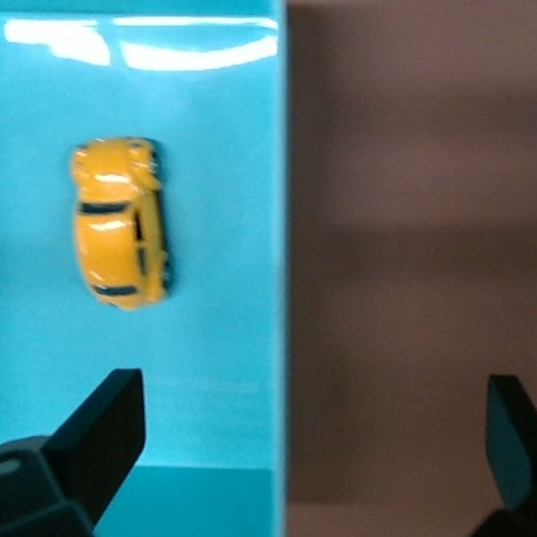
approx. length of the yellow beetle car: 3.9 inches
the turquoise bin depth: 13.6 inches
